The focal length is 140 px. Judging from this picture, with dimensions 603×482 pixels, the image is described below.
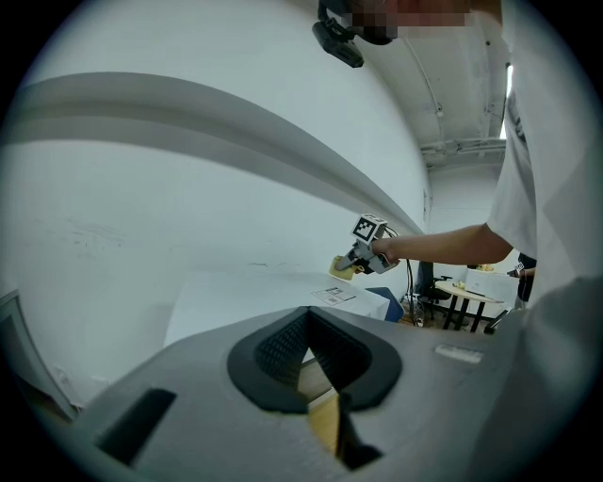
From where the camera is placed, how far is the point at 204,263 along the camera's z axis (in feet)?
1.421

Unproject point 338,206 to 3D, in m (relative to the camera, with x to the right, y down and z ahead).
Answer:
(0.199, -0.188, 0.783)

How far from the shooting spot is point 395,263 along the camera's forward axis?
13.42 inches

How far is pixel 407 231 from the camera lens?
1.587m

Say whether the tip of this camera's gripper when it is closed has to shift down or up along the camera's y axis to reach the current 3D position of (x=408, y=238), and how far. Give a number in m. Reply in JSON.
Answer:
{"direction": "up", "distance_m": 0.056}

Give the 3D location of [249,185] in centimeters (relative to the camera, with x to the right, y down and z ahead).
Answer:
(-20.4, -20.2, 49.6)

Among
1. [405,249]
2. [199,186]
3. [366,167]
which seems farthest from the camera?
[366,167]

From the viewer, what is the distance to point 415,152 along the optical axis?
4.623 ft

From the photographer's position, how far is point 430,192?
2129mm

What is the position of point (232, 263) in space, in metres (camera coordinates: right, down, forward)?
(-0.263, 0.087, 0.489)

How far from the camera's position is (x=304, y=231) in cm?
66.6

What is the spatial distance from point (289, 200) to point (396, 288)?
172.4 centimetres

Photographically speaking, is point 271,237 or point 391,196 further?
point 391,196

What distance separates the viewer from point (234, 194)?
469 mm

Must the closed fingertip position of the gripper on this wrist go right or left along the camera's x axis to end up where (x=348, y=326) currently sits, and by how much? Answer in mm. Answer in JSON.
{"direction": "right", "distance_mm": 19}

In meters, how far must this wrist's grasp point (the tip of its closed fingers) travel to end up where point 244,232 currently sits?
0.464

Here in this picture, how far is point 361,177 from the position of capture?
27.54 inches

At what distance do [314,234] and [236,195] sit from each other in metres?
0.394

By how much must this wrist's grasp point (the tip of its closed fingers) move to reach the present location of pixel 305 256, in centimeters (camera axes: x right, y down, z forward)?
(0.2, 2.8, 57.3)

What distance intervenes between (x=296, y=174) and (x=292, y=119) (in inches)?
9.50

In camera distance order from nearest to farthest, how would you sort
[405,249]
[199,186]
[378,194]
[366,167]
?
[405,249] < [199,186] < [366,167] < [378,194]

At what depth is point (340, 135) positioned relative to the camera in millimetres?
533

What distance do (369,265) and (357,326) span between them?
0.336 meters

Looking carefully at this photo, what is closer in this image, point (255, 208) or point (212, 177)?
point (212, 177)

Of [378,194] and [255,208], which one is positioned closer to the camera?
[255,208]

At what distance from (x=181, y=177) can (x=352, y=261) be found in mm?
608

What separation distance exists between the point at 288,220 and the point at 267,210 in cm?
10.7
